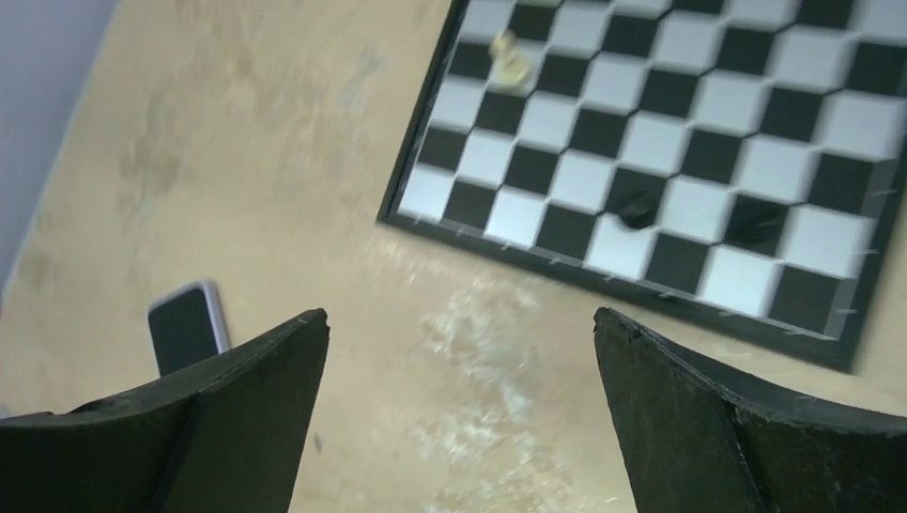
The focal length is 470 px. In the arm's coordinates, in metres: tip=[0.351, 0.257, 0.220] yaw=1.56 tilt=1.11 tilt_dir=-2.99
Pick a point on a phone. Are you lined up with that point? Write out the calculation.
Phone: at (187, 326)
Spot straight below the gripper: (545, 369)
Offset right in the picture ~ -0.315 m
Offset up in the picture ~ 0.042 m
Picture right, in the arm's axes = (cos(yaw), sin(yaw)) = (cos(1.56), sin(1.56)) = (0.011, 1.000)
Picture up, in the arm's axes = (-sin(yaw), cos(yaw)) = (-1.000, 0.011)
Move = offset right * picture right + offset up * picture up = -0.315 * (0.011, 1.000) + 0.042 * (-1.000, 0.011) = (-0.045, -0.315) m
Target = tip + move = (0.351, 0.257) + (-0.045, -0.315) = (0.306, -0.058) m
Distance to move = sqrt((-0.045)**2 + (-0.315)**2) = 0.318 m
Lined up (within 0.02 m)? 0.318 >= 0.02, so no
